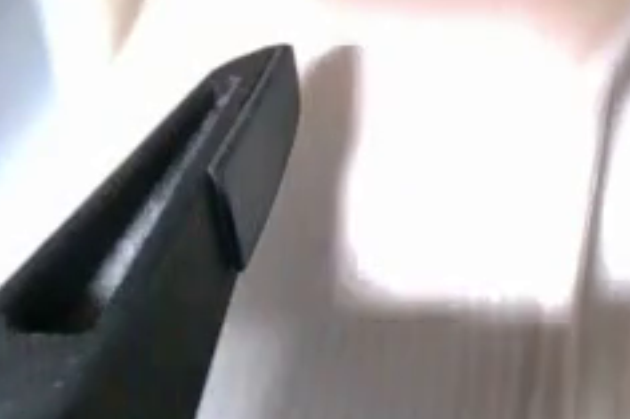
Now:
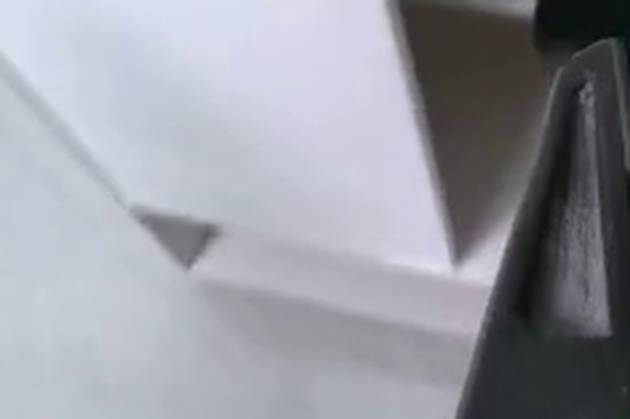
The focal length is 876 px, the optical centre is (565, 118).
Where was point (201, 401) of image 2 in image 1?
out of view
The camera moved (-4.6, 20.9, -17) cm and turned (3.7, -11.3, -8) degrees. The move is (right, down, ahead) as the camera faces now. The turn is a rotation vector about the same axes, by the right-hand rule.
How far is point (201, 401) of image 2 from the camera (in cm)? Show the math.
In image 1: out of view, so can't triangulate
Depth ≈ 71.7 cm
